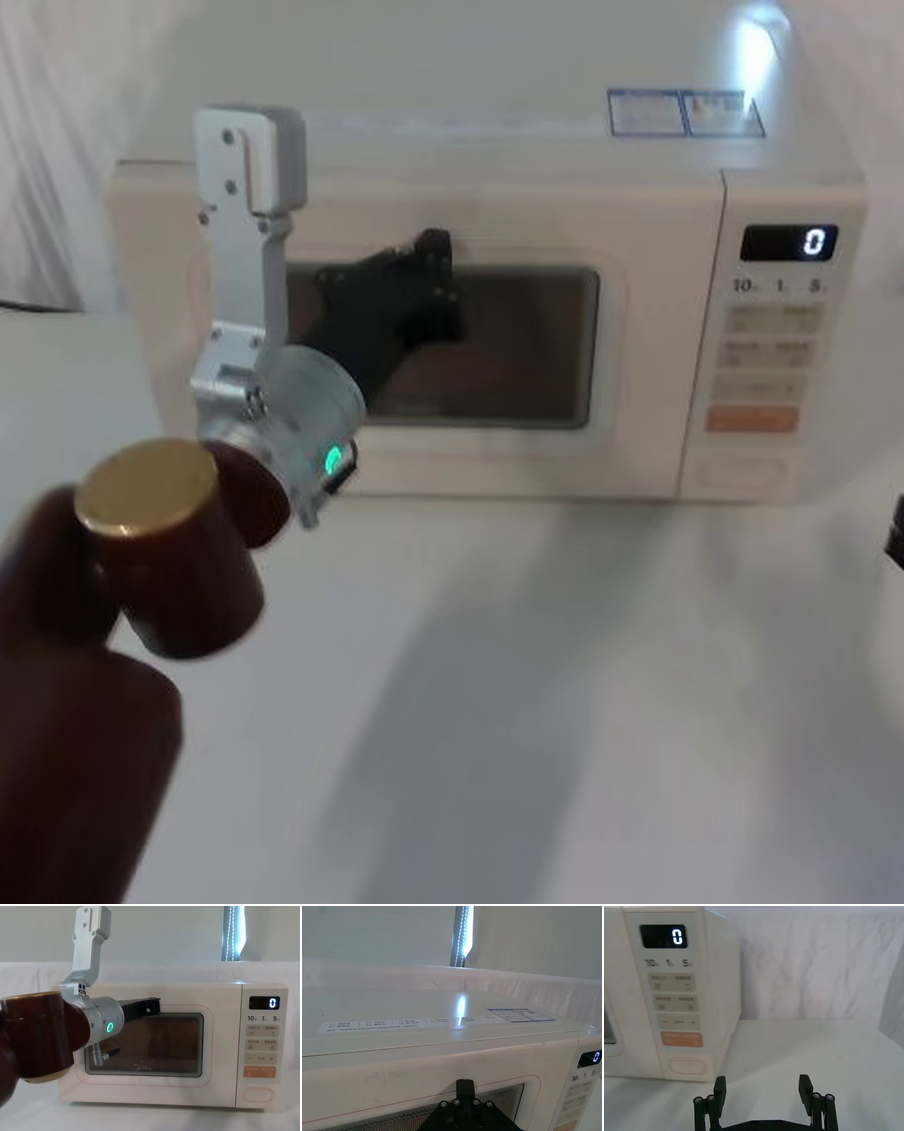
Depth of the button located at 688,1065 from the viewer? roughly 27.2 cm
Depth of point 658,983 from the viewer? roughly 22.3 cm
Depth of point 644,1045 from the viewer? roughly 26.4 cm
Depth of point 779,935 from the viewer? roughly 51.6 cm
Depth of point 671,997 from the viewer? roughly 22.9 cm
Depth of point 751,981 from the viewer? roughly 57.0 cm
Depth estimate for point 898,1018, please. roughly 59.5 cm
